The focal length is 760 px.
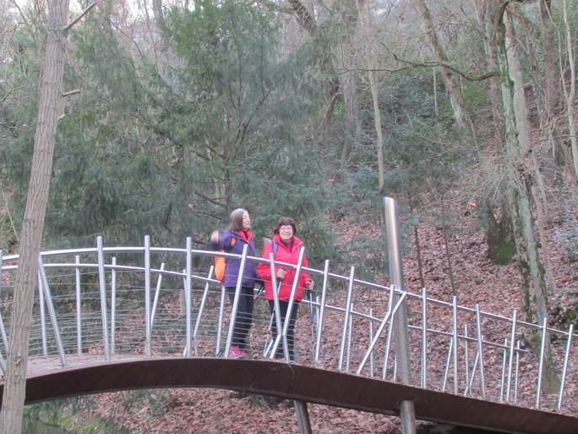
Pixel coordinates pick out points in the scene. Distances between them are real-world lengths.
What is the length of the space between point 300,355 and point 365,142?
1214 centimetres

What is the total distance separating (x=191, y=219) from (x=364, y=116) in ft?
45.2

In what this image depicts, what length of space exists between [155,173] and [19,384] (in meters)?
7.07

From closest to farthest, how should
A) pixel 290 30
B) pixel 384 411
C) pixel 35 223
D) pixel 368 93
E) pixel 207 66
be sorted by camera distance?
pixel 35 223, pixel 384 411, pixel 207 66, pixel 290 30, pixel 368 93

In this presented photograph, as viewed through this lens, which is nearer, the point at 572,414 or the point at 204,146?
the point at 572,414

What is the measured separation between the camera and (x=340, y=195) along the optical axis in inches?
529

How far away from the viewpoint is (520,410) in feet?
30.8

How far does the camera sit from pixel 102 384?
673 cm

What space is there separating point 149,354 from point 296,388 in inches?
79.7

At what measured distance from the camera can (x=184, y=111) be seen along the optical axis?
39.0ft

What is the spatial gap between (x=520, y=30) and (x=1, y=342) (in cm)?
1646

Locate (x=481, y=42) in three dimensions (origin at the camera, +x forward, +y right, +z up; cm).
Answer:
(2075, 512, 465)

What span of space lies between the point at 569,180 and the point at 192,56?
37.8ft

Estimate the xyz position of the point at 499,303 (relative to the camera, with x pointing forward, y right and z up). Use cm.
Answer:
(1699, 461, -189)

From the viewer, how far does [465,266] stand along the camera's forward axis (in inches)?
787

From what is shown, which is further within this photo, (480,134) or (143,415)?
(480,134)

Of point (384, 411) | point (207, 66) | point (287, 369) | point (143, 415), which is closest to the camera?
point (287, 369)

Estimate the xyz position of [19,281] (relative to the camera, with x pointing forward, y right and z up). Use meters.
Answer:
(4.42, -1.61, -0.38)

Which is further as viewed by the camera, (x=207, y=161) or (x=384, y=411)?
(x=207, y=161)

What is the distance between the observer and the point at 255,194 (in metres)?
11.7

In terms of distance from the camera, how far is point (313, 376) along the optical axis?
25.8ft

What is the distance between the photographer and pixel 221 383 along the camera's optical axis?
24.8 feet

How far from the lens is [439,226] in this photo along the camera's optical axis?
18.5 metres
